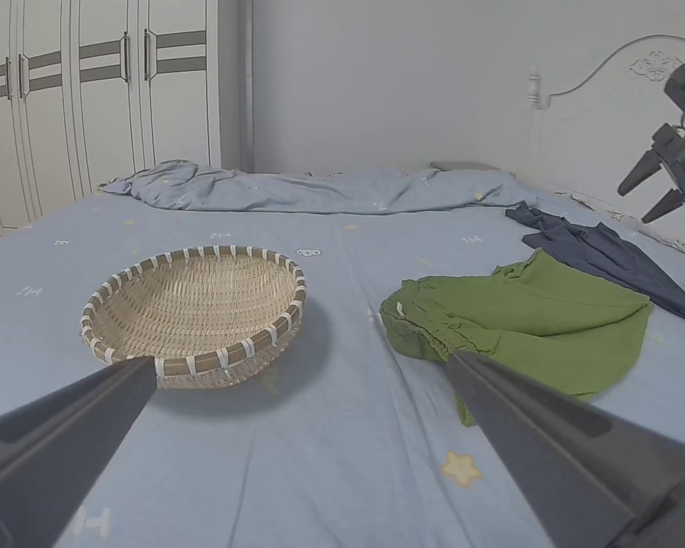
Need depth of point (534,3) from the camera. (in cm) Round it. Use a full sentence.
The depth of point (534,3) is 112 cm.
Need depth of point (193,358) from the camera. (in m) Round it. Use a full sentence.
The distance between the lens and point (193,358) is 0.25 m.
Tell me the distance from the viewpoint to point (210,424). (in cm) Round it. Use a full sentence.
In this image, the depth of point (210,424) is roughly 29 cm.
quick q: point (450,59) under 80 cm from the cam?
No.
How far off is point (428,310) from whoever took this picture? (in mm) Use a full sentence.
From where the picture was taken, point (428,310) is about 431 mm away.
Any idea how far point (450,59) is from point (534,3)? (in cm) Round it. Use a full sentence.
The 3D distance between point (450,59) and point (534,3) comes to 61 cm.
